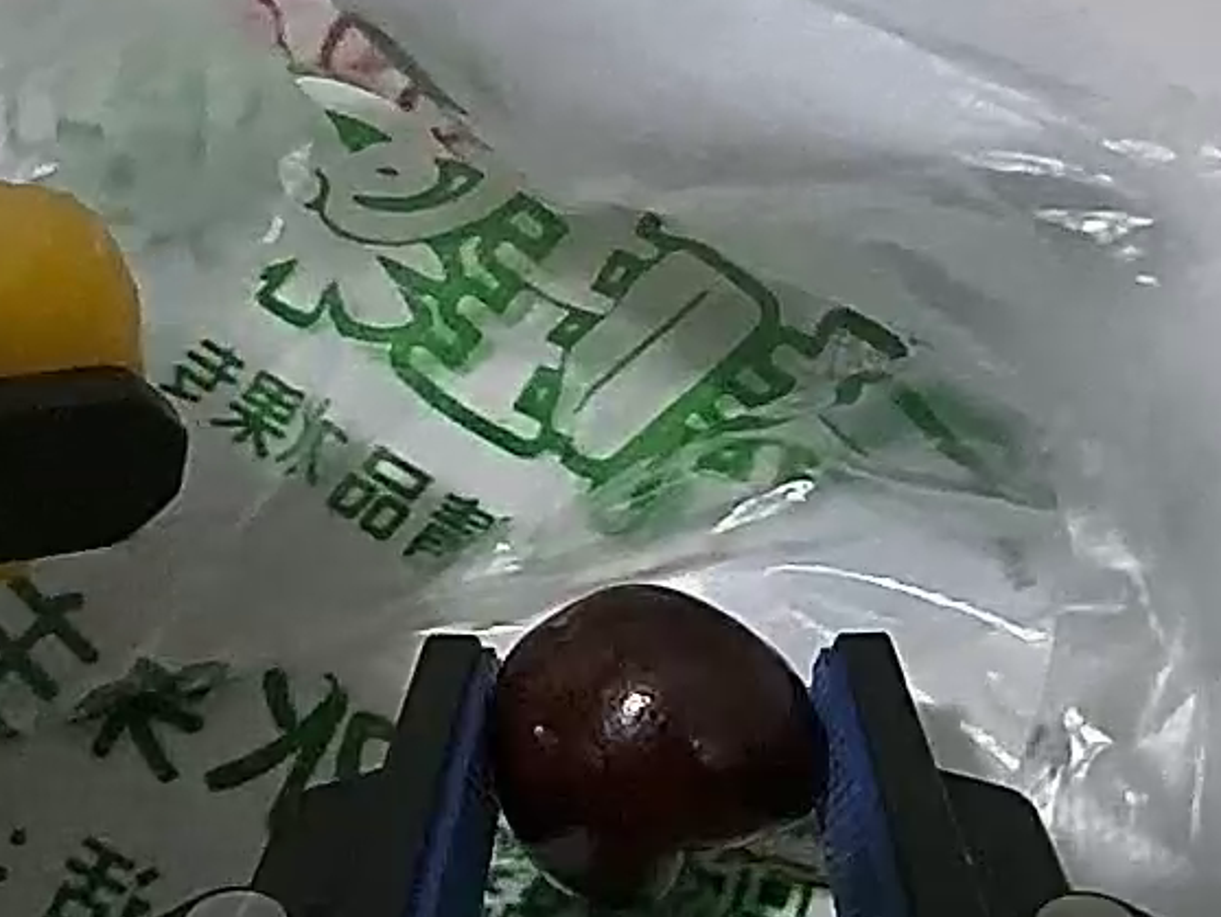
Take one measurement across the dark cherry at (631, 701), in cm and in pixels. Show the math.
Actual span ≈ 2.4 cm
Edge pixels: (583, 598), (701, 850)
Span in pixels = sqrt((701 - 583)^2 + (850 - 598)^2) = 278 px
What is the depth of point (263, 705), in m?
0.151
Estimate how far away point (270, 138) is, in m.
0.189
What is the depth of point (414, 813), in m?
0.093
